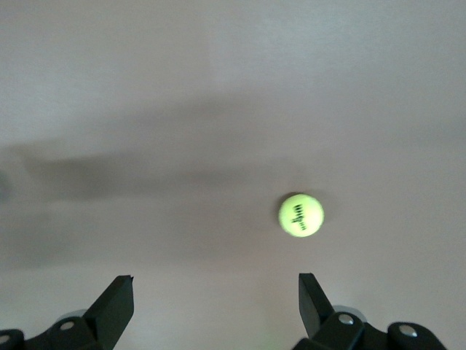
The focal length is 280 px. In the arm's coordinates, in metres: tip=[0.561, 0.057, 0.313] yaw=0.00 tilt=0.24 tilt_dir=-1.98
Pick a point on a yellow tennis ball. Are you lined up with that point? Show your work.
Yellow tennis ball: pixel (301, 211)
Going straight down, the gripper lands at: (245, 148)
Gap right in the image ≈ 0.091 m
Gap up in the image ≈ -0.090 m
Image right, in the arm's axes = (cos(yaw), sin(yaw)) = (cos(0.00), sin(0.00)) = (1.000, 0.000)
Image up, in the arm's axes = (-sin(yaw), cos(yaw)) = (0.000, 1.000)
Move = gap right · image right + gap up · image up = 0.091 · (1.000, 0.000) + (-0.090) · (0.000, 1.000) = (0.091, -0.090) m
New position = tip + move = (0.561, 0.057) + (0.091, -0.090) = (0.652, -0.033) m
Length of the move = √(0.091² + (-0.090)²) = 0.128 m
Lined up (within 0.02 m)? 0.128 ≥ 0.02, so no
